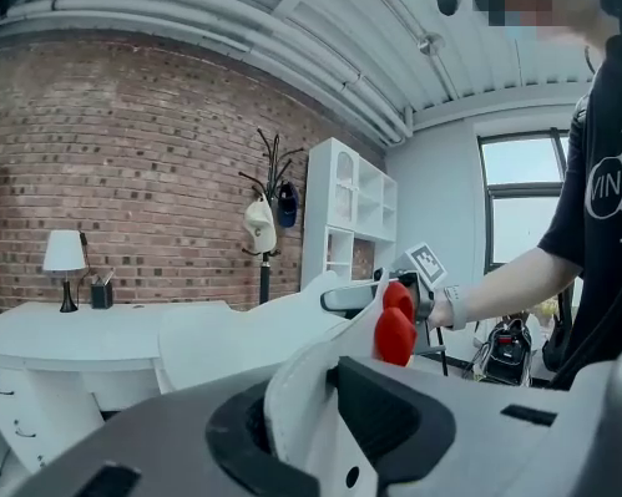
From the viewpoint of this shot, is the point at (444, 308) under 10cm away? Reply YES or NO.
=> NO
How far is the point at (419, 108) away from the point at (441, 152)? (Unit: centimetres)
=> approx. 64.6cm
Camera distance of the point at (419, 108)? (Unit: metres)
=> approx. 1.822m
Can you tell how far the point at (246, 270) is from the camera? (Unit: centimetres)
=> approx. 122.8cm
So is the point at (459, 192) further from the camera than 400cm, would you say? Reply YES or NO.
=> NO
